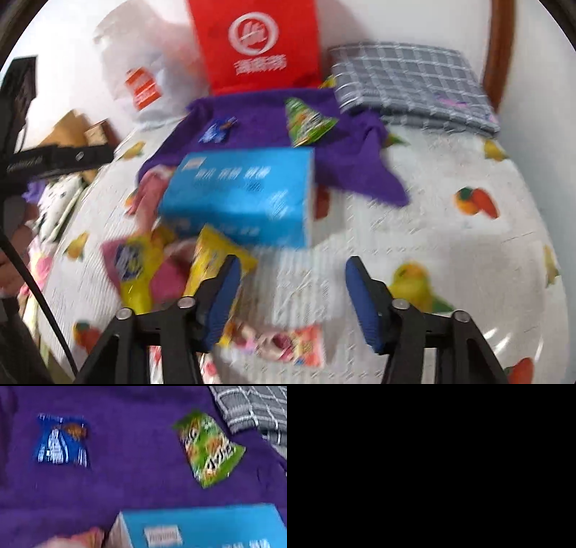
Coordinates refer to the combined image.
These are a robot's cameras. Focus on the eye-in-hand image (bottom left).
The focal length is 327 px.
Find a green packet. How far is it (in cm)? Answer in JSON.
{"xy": [207, 448], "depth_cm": 32.9}
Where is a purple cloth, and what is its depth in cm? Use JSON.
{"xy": [107, 406], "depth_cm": 38.0}
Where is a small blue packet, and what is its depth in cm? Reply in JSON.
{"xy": [61, 440], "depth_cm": 30.5}
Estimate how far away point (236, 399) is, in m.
0.377
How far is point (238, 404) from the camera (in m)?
0.374
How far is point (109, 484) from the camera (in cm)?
30.9
